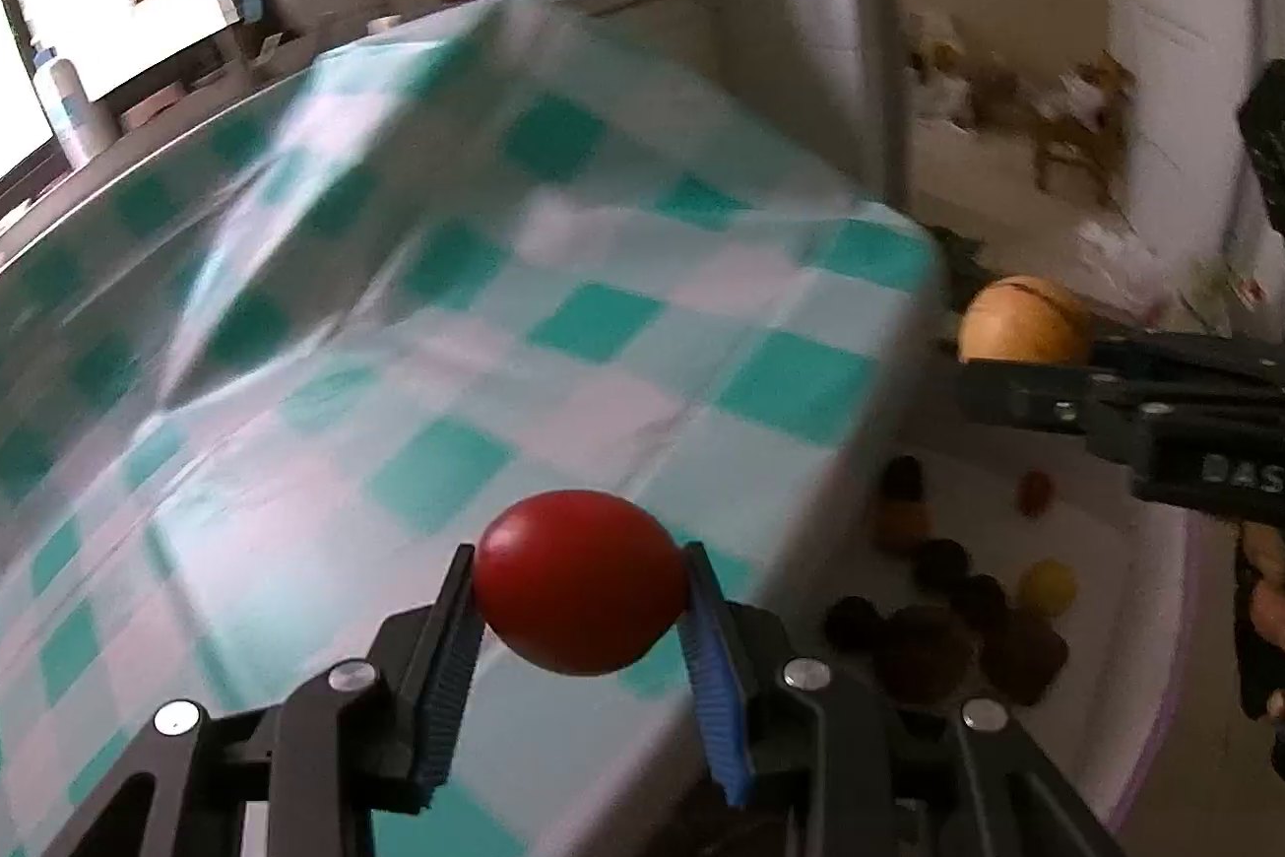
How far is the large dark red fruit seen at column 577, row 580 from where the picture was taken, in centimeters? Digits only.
10.0
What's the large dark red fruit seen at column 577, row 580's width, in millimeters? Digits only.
36
